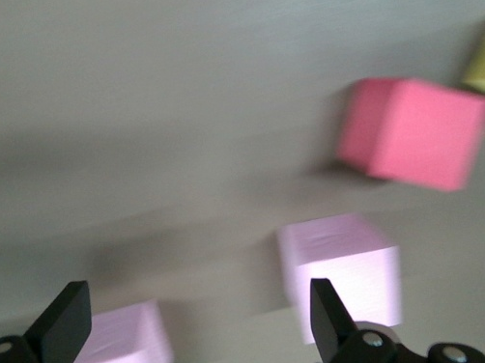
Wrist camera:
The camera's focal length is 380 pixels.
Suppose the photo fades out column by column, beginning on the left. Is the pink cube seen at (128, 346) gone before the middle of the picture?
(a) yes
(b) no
a
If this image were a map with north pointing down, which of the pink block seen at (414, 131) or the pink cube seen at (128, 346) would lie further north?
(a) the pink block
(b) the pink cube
b
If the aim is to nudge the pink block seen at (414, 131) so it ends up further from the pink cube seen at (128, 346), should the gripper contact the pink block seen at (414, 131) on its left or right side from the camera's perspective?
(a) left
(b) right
a
